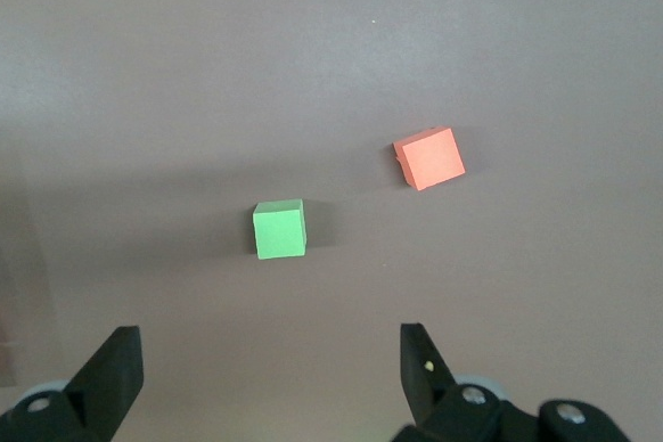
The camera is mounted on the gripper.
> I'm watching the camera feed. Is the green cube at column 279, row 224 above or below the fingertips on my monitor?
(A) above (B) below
(A) above
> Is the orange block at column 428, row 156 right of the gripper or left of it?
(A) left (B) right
(B) right
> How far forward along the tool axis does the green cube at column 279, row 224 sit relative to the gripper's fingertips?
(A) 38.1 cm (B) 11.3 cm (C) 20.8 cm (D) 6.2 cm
(A) 38.1 cm
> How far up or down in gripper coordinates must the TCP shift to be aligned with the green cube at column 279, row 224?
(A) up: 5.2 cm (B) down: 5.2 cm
(B) down: 5.2 cm
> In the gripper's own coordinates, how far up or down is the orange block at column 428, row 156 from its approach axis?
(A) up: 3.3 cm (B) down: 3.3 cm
(A) up: 3.3 cm
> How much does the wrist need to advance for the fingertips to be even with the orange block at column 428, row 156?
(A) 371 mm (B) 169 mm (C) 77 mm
(A) 371 mm
